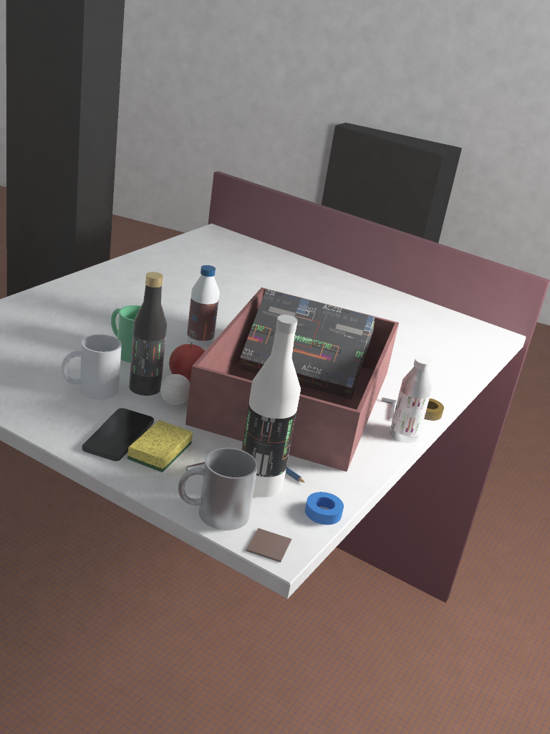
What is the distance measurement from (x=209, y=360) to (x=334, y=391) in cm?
27.8

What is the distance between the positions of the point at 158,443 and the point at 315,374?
37.6 centimetres

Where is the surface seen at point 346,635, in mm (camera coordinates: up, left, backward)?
(-727, -193, -2349)

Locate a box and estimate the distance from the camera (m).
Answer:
(316,342), 1.706 m

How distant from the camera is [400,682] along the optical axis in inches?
87.92

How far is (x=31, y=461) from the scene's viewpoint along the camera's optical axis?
2821mm

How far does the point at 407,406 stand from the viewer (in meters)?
1.570

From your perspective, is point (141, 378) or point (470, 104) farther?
point (470, 104)

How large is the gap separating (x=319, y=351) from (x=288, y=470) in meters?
0.323

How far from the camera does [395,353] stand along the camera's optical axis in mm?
1926

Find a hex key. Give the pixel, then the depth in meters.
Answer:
[392,406], 1.699 meters

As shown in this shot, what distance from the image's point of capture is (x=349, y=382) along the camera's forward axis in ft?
5.464

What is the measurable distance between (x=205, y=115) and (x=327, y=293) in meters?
2.689

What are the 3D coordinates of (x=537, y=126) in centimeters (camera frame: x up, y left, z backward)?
(113.3, -123.7, -408.4)

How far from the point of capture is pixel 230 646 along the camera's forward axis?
7.395 feet

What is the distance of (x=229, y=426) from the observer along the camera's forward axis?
1523mm

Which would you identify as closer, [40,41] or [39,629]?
[39,629]

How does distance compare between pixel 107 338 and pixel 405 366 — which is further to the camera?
pixel 405 366

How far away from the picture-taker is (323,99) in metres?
4.335
